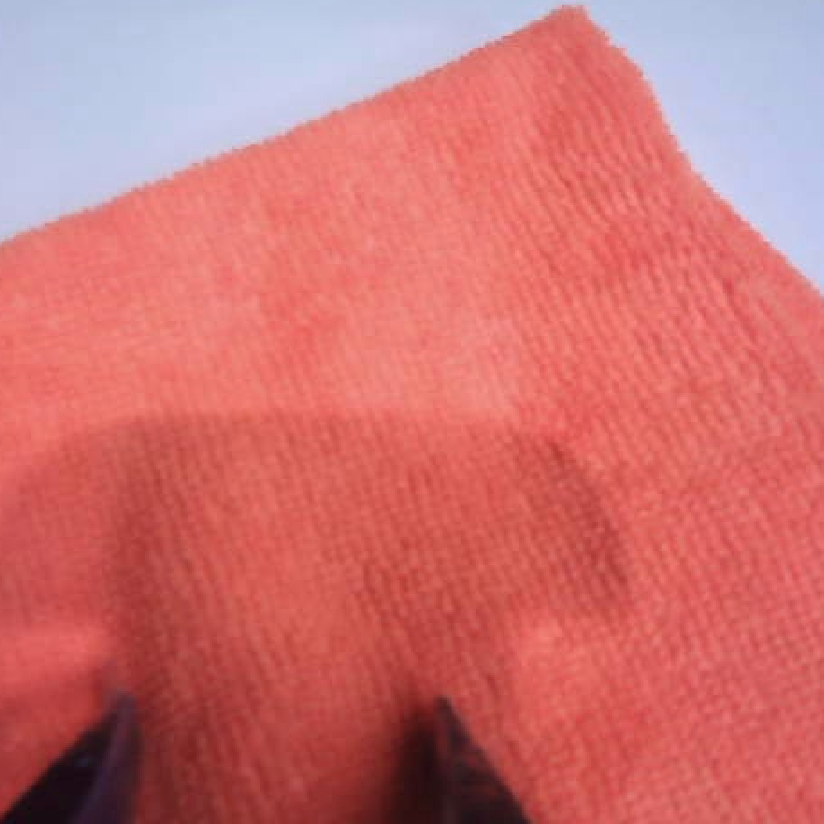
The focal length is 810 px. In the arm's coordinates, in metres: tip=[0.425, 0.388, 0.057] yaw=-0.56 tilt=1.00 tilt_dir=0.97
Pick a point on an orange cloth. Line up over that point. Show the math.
Orange cloth: at (415, 401)
Where the gripper would land: (280, 710)
Offset right in the image ≈ 0.017 m
Offset up in the image ≈ 0.041 m
Image right, in the arm's axes = (cos(yaw), sin(yaw)) = (cos(-0.56), sin(-0.56)) = (0.847, -0.531)
Image up, in the arm's axes = (-sin(yaw), cos(yaw)) = (0.531, 0.847)
Move = offset right · image right + offset up · image up = 0.017 · (0.847, -0.531) + 0.041 · (0.531, 0.847) = (0.036, 0.026) m
New position = tip + move = (0.425, 0.388) + (0.036, 0.026) = (0.461, 0.414) m
Length of the move = √(0.036² + 0.026²) = 0.044 m
Lined up before the move (within 0.02 m)? 0.044 ≥ 0.02, so no
